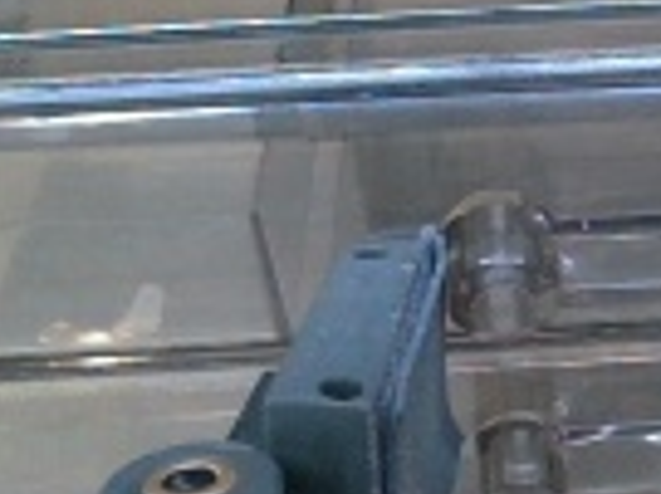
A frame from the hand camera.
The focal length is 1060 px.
Query: Depth estimate for point (501, 198), please. Tell me briefly.
Result: 9 centimeters.
Query: Depth estimate for point (159, 266), please. Tell me briefly.
Result: 11 centimeters.
Query: Depth estimate for point (560, 193), please. Tell me briefly.
Result: 9 centimeters.
Query: Depth estimate for point (227, 344), please. Tell me briefly.
Result: 10 centimeters.
Query: Depth estimate for point (399, 90), please. Tell me briefly.
Result: 8 centimeters.
